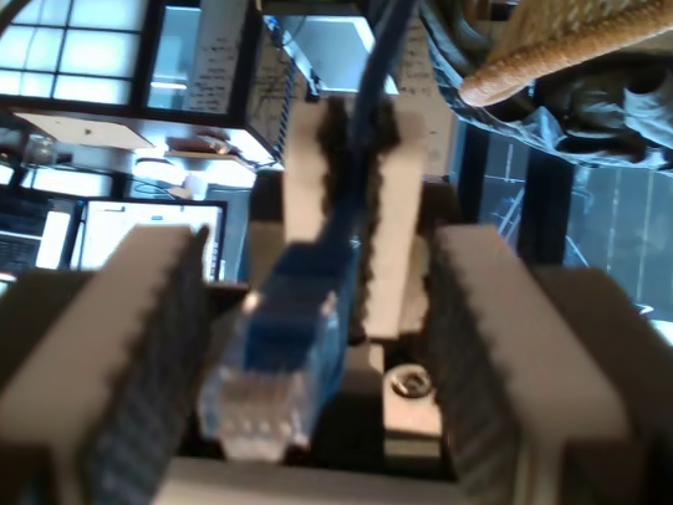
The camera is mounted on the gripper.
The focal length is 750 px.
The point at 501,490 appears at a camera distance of 0.07 m.
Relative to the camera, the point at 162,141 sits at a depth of 1.84 m.
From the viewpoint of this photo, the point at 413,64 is 2.36 m away.
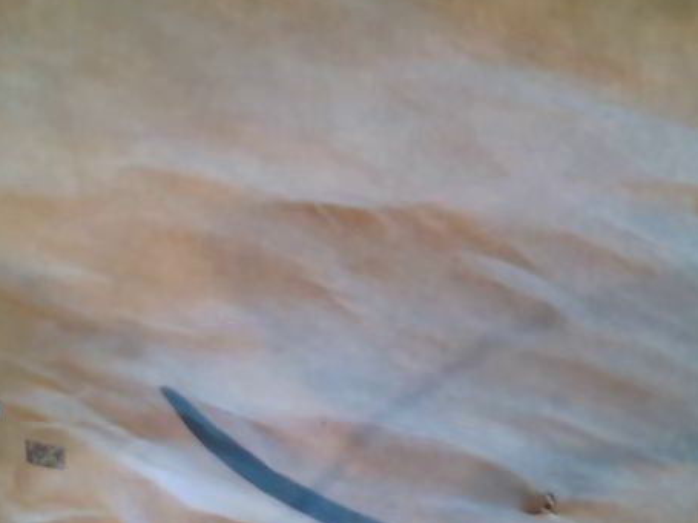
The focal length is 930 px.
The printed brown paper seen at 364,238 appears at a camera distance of 0.27 m.
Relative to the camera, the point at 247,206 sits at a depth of 0.27 m.
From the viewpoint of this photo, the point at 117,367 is 0.37 m away.
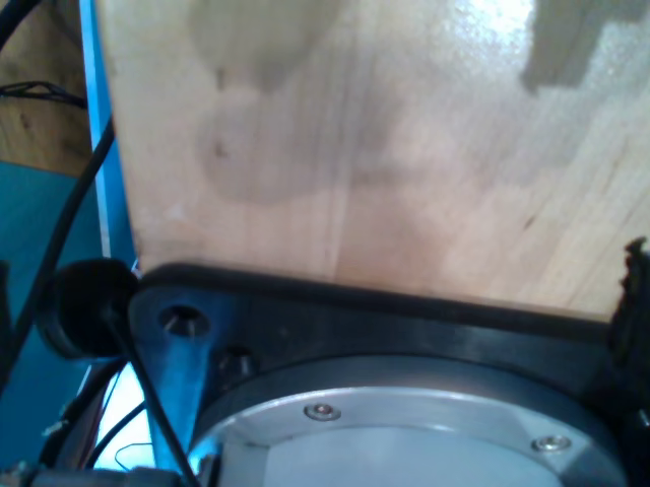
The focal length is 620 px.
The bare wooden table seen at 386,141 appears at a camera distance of 0.11 m.
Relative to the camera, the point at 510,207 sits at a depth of 0.12 m.
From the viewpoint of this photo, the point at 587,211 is 0.12 m away.
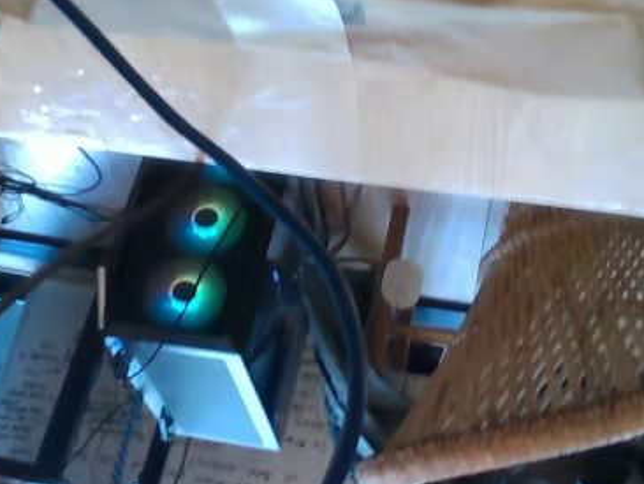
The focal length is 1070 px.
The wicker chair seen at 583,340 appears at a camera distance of 1.22 m.
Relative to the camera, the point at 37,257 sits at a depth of 2.62 m.
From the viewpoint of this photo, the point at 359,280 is 2.03 m away.
